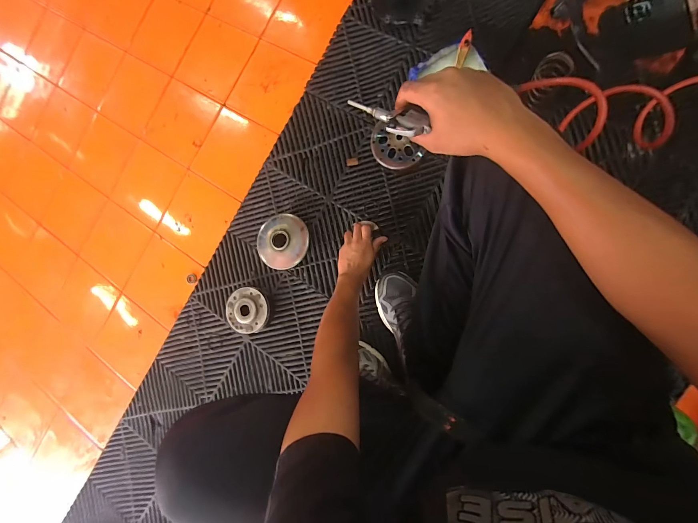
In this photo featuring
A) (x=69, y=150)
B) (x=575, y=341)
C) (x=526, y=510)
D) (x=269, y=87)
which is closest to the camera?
(x=526, y=510)

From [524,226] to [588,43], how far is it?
0.571 metres

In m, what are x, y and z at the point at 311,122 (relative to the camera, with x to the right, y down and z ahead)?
(-0.093, -0.347, 0.735)

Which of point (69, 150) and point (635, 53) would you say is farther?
point (69, 150)

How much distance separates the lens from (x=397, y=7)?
0.684m

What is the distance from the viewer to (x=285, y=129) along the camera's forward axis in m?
0.745

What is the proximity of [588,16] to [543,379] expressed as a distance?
739 mm

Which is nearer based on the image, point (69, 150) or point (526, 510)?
point (526, 510)

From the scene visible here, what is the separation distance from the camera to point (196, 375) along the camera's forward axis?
2.518 feet

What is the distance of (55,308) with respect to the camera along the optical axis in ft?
2.747

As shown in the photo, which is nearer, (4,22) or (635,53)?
(635,53)

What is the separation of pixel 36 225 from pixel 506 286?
4.098 feet

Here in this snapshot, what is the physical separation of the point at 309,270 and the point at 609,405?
0.568 metres

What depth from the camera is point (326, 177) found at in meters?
0.726

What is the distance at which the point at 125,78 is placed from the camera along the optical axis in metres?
0.842

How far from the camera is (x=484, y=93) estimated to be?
0.283 metres

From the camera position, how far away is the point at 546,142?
0.268 m

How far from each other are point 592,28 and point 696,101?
0.235m

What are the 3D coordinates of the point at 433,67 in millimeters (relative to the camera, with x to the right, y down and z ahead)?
(177, -408, 621)

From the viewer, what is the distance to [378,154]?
25.99 inches

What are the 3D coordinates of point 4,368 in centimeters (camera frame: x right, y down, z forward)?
(-108.7, 33.7, 93.3)

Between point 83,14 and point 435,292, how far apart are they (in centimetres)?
131.6

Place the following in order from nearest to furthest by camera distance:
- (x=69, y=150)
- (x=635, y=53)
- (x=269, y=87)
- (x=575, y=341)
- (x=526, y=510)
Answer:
(x=526, y=510) < (x=575, y=341) < (x=635, y=53) < (x=269, y=87) < (x=69, y=150)
